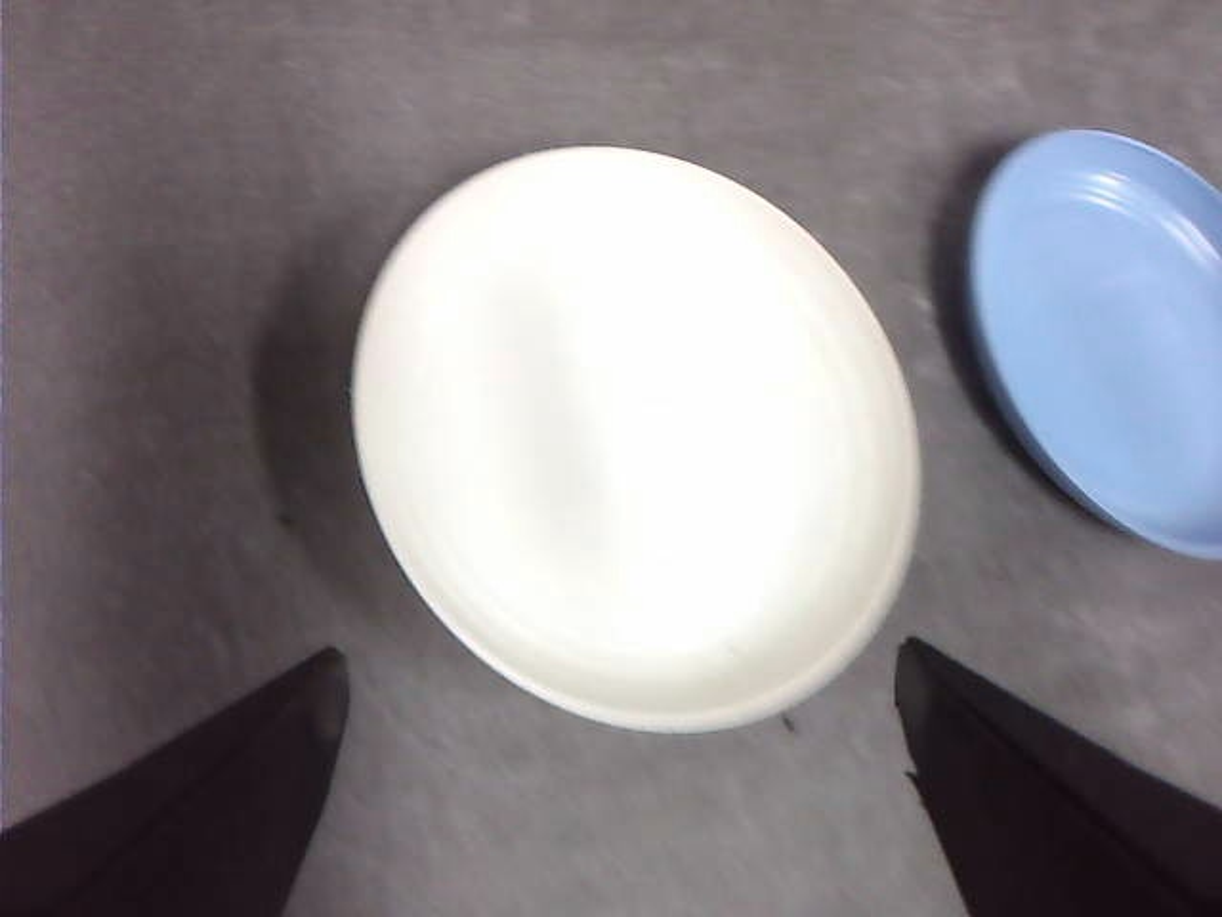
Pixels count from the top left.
20 in wide hole, the white plate @ (x=631, y=430) pass or not
(Y/N)
Y
Estimate the distance that separates the white plate @ (x=631, y=430) and the blue plate @ (x=1108, y=325). (in inches) No need to be exact. Just the number.
10
Distance of the blue plate @ (x=1108, y=325) from the lens? (in inches) No need to be exact. Just the number.
16
